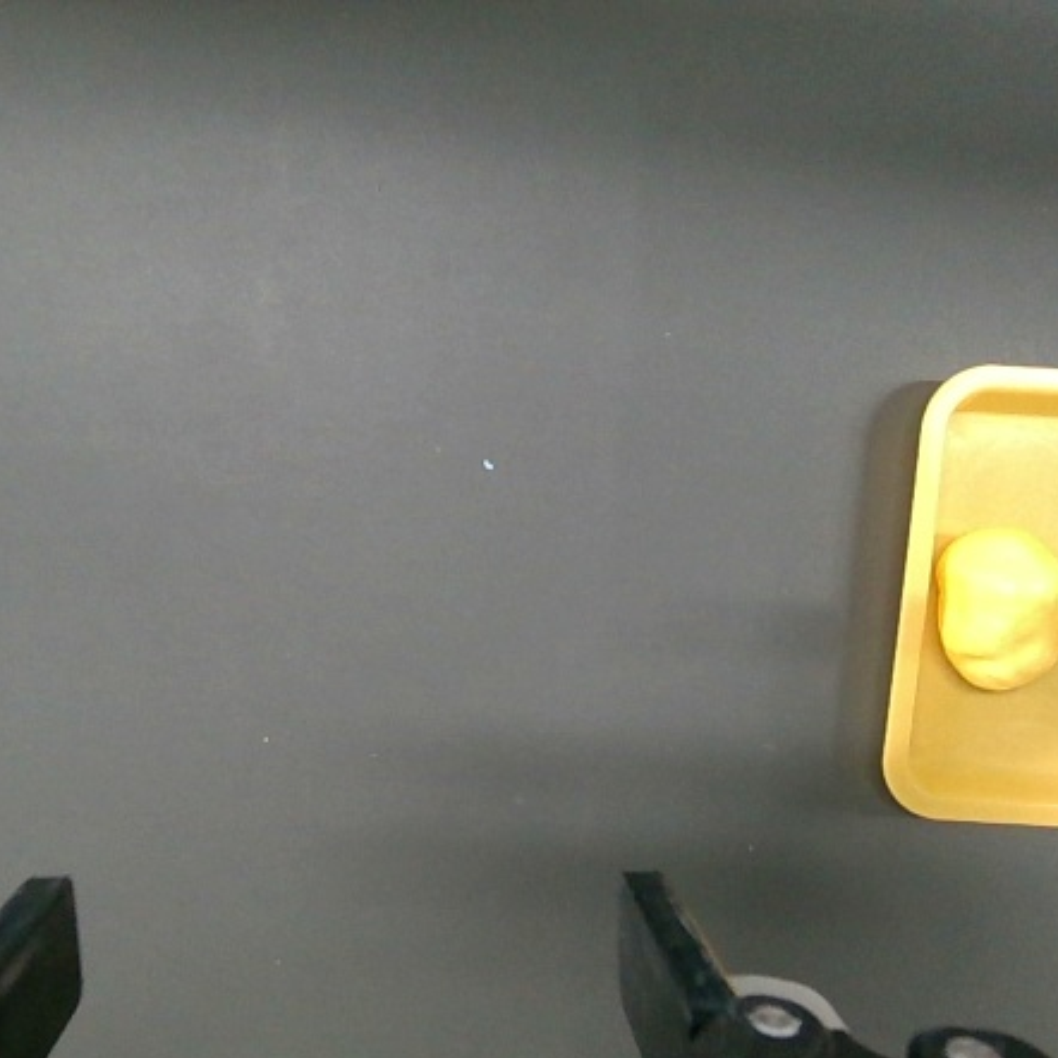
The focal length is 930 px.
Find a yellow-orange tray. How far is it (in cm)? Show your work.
Pixel: (1049, 453)
Opposite edges: (1023, 821), (1049, 369)
Apparent size = sqrt((1049 - 1023)**2 + (821 - 369)**2) = 453 px
True size ~ 26.2 cm
Distance = focal length * true size / apparent size = 930 * 26.2 / 453 = 53.8 cm
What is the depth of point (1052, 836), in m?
0.572
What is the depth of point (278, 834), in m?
0.579
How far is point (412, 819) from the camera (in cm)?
57.7
